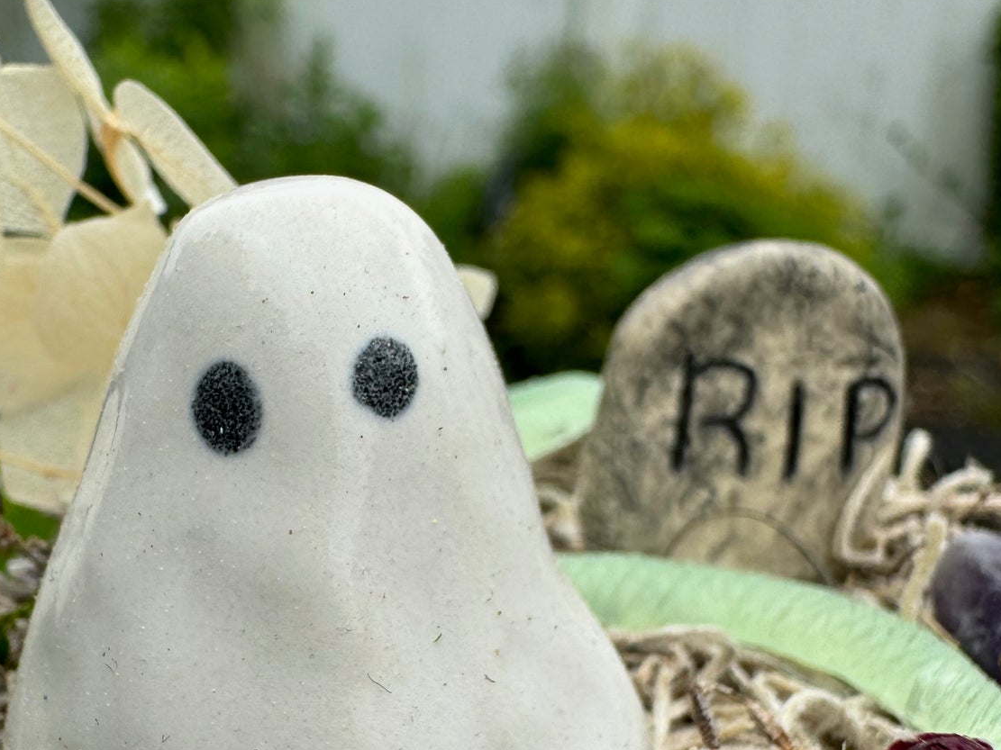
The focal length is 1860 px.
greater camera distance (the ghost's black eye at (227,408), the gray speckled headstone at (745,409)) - The gray speckled headstone
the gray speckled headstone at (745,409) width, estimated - 2.2 centimeters
